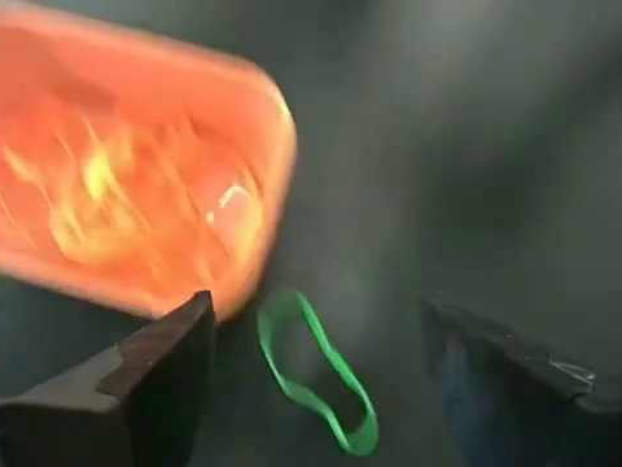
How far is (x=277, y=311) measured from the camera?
20.1 centimetres

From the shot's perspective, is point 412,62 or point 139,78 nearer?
point 139,78

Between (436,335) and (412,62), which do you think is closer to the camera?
(436,335)

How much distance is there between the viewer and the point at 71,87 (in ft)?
0.646

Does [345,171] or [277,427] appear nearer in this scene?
[277,427]

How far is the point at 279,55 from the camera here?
240 mm

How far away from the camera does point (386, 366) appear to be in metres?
0.200

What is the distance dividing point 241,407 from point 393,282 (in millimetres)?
93

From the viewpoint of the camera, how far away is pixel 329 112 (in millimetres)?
233

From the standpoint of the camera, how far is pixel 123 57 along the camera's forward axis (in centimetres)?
17.6

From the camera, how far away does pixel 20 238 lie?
0.590 ft

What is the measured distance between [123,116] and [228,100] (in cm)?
6.3

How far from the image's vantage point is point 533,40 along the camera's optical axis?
0.846 feet

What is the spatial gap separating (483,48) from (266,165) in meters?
0.154

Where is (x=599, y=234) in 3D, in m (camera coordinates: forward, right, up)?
(0.228, 0.150, 0.000)

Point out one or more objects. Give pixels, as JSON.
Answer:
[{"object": "single green band", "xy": [314, 371]}]

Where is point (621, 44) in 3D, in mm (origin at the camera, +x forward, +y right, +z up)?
(262, 183, 112)

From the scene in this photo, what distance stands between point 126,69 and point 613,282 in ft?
0.847
